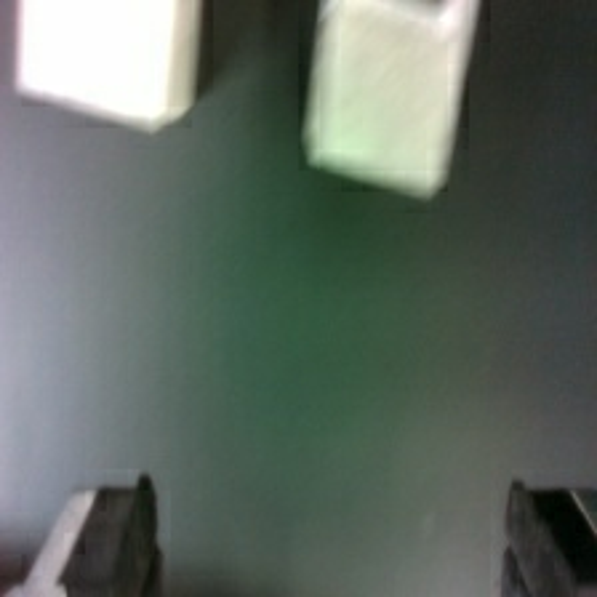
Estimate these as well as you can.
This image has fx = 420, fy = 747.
The surface at x=342, y=326 appears at a camera distance of 0.138 m.
The surface at x=6, y=273 appears at a camera distance of 0.128 m.
The surface at x=259, y=227 appears at a camera distance of 0.131 m.
The surface at x=265, y=339 appears at a camera distance of 0.137 m.
The surface at x=169, y=54 appears at a camera distance of 0.099 m.
The surface at x=27, y=107 appears at a camera distance of 0.120 m.
Looking through the camera, the surface at x=473, y=91 is about 0.128 m away.
From the surface at x=6, y=273 to the surface at x=259, y=227 it is 0.077 m.
